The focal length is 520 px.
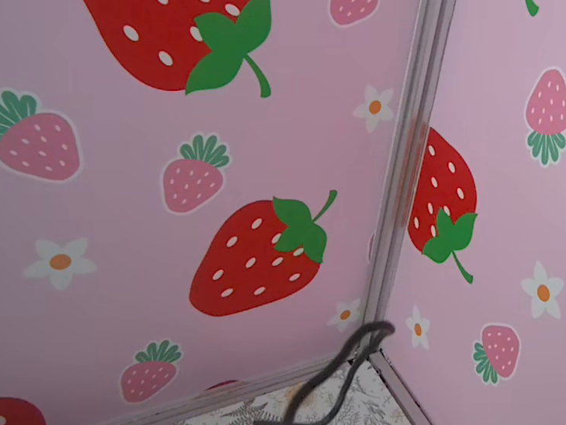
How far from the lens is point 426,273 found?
2.454 feet

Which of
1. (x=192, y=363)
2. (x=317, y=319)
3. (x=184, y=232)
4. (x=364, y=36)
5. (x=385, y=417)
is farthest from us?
(x=317, y=319)

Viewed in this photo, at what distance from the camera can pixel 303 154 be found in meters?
0.702

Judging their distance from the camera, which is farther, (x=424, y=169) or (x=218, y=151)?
(x=424, y=169)

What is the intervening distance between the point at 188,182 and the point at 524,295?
0.414 meters

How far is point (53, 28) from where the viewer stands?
0.556 m

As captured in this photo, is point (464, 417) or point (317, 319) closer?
point (464, 417)

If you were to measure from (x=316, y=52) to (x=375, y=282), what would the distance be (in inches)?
14.32

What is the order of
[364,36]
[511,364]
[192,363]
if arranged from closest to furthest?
[511,364] → [364,36] → [192,363]

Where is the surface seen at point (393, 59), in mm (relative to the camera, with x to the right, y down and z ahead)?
(144, -190, 676)

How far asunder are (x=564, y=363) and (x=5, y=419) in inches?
25.49

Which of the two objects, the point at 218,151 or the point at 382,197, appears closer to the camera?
the point at 218,151

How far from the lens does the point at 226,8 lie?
588mm

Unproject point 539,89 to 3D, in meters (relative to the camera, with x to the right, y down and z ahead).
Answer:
(0.275, -0.127, 0.514)

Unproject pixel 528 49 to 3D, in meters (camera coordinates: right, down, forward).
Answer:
(0.267, -0.171, 0.523)

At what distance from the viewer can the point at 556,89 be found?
0.493 metres

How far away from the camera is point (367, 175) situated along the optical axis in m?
0.752

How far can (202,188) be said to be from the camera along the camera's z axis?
679mm

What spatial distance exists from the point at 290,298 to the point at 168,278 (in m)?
0.175

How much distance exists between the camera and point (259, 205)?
71.7 cm

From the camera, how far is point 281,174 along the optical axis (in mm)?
706

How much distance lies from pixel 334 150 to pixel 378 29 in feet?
0.528

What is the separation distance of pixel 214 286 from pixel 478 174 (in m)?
0.374
